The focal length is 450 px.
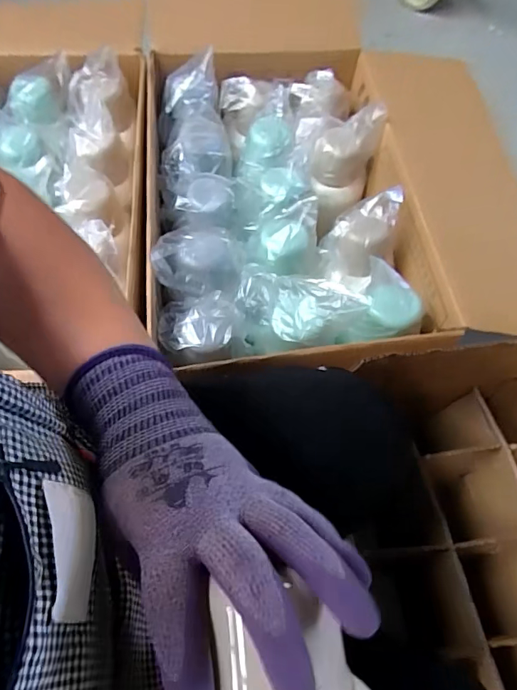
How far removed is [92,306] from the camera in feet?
1.035

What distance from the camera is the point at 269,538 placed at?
0.196m

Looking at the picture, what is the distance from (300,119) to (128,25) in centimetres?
41.5

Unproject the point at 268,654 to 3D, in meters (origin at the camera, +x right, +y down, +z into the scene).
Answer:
(0.004, 0.121, 0.154)

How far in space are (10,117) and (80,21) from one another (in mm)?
323

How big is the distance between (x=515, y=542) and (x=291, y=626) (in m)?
0.614

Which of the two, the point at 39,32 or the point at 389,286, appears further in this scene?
the point at 39,32

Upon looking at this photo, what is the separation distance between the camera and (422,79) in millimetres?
985

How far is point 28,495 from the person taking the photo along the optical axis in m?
0.184

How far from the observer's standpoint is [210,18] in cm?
121.0

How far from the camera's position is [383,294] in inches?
26.52

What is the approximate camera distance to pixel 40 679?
14.6 cm

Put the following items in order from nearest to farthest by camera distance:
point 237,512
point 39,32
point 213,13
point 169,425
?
point 237,512
point 169,425
point 39,32
point 213,13

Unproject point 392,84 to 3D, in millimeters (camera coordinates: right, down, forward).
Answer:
(240, -457, 1002)

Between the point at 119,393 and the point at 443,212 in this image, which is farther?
the point at 443,212

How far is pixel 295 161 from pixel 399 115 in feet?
1.005

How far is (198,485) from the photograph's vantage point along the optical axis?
0.686 ft

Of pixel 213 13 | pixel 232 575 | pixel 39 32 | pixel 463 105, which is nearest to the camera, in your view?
pixel 232 575

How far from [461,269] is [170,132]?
24.81 inches

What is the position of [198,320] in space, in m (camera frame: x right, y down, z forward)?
(-0.086, -0.017, 0.622)

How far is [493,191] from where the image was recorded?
972 mm

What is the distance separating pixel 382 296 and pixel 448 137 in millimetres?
486

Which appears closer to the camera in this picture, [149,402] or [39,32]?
[149,402]
